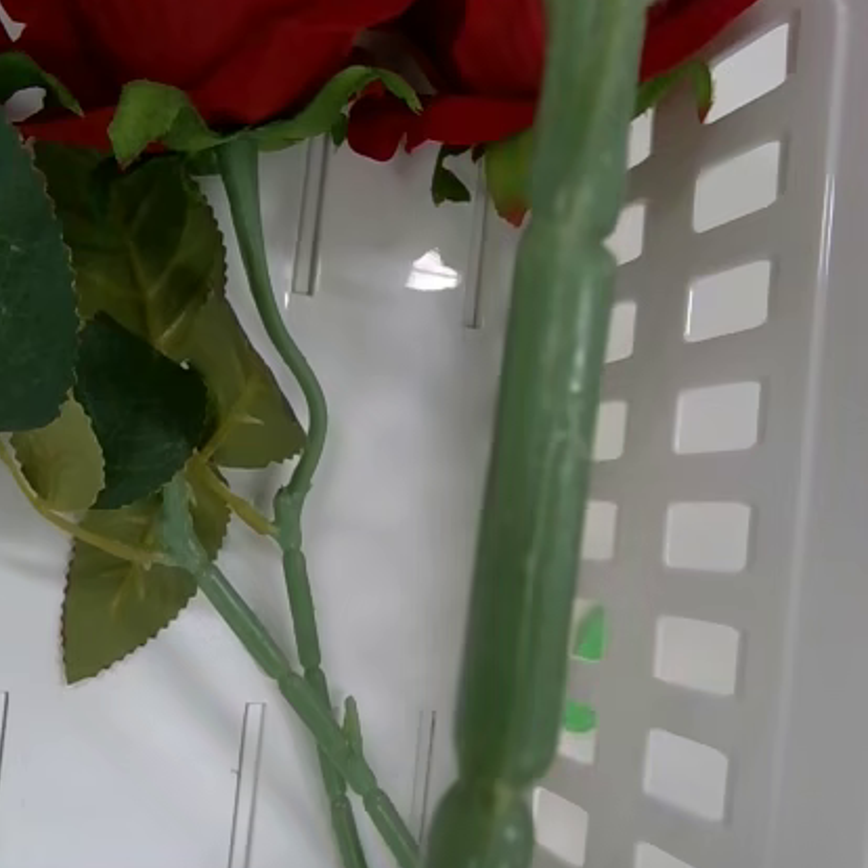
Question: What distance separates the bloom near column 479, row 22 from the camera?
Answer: I'd say 14.9 centimetres.

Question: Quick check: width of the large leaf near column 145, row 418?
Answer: 2.3 centimetres

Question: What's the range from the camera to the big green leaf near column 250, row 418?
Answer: About 16.0 centimetres.

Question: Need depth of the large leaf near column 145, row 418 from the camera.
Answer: That's 14.9 centimetres.

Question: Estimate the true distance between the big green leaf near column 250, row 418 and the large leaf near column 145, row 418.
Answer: Just about 2.1 centimetres.

